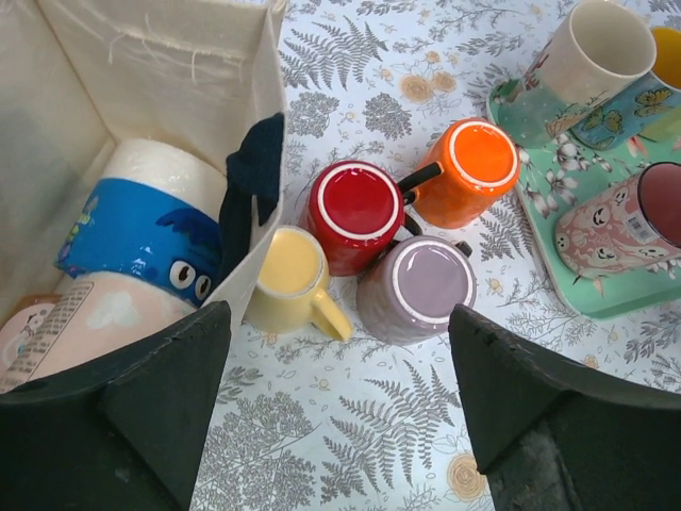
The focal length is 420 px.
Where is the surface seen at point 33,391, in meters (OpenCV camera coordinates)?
(-0.054, 0.023, 0.071)

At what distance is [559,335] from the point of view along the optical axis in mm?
445

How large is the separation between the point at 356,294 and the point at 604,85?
305 millimetres

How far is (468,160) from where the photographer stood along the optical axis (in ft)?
1.259

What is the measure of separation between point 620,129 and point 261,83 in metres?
0.472

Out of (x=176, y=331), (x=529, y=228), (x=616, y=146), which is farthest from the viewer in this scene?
(x=616, y=146)

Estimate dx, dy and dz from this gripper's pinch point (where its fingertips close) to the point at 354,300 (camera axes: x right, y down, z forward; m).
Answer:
(0.015, 0.022, 0.263)

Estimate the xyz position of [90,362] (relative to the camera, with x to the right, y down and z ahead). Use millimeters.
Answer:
(-54, 22, 89)

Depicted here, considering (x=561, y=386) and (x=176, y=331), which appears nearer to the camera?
(x=561, y=386)

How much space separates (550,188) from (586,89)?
0.128m

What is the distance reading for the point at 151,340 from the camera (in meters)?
0.106

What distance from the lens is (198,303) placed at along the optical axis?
0.311 meters

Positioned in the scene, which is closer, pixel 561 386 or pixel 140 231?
pixel 561 386

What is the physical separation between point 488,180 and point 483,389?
306 millimetres

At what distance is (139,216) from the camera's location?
0.286 metres

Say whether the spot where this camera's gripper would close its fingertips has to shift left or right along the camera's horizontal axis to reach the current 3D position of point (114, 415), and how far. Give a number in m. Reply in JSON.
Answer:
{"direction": "left", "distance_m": 0.040}

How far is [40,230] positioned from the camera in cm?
32.2

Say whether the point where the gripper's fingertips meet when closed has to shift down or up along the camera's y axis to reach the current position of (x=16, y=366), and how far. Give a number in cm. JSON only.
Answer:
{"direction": "down", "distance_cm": 4.4}

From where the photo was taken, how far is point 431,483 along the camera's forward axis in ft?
1.233

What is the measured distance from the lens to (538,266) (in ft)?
1.525

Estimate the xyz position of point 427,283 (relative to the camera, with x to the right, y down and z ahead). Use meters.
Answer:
(0.070, 0.020, 0.340)

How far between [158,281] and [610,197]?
0.405 m

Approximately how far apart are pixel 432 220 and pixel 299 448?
262 millimetres

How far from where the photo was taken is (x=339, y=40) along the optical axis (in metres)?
0.503

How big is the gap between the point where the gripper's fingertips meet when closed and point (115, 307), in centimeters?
16.5

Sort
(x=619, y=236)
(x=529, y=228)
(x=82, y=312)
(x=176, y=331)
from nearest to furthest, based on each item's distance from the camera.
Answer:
(x=176, y=331) → (x=82, y=312) → (x=619, y=236) → (x=529, y=228)
